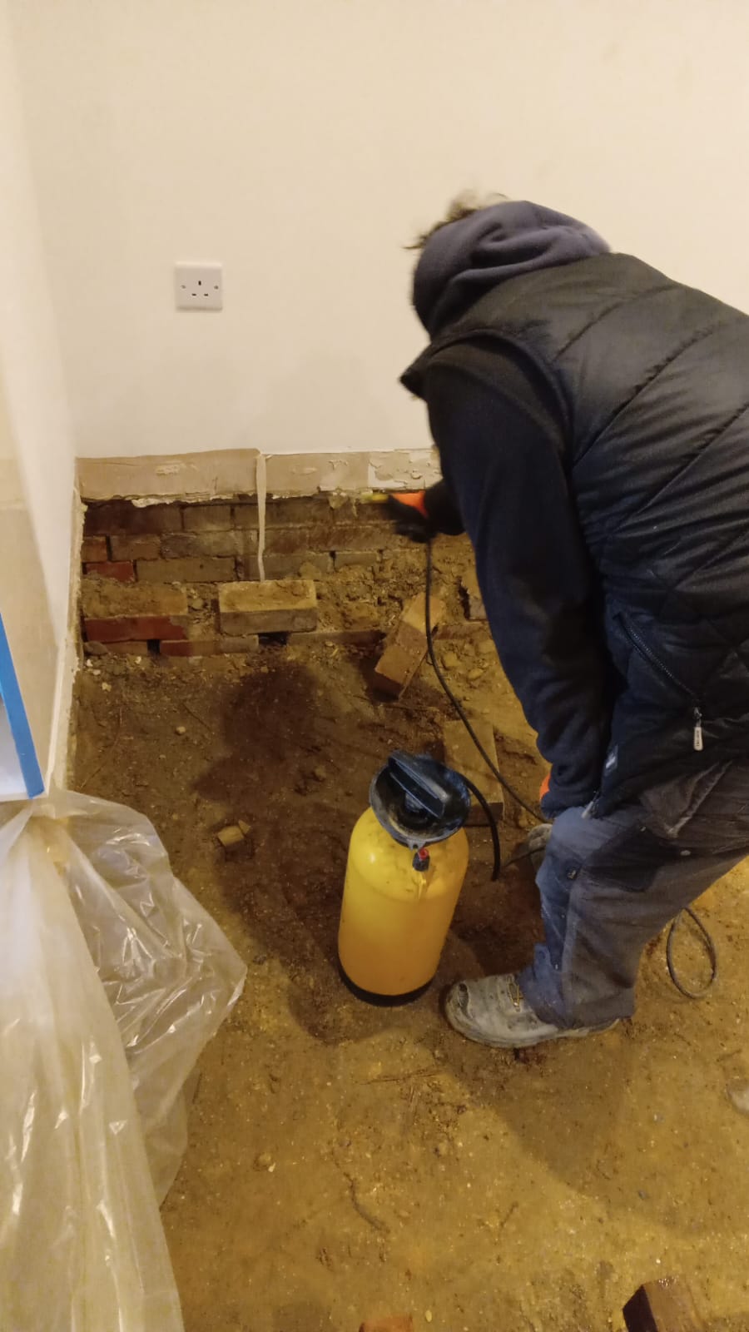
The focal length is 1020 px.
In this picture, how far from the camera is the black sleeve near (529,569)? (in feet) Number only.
4.2
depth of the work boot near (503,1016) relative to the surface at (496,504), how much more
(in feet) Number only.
1.5
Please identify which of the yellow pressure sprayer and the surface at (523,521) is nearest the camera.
surface at (523,521)
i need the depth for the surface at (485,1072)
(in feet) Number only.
5.5
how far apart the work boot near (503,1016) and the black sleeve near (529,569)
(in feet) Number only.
2.7
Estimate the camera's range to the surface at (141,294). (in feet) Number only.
6.1
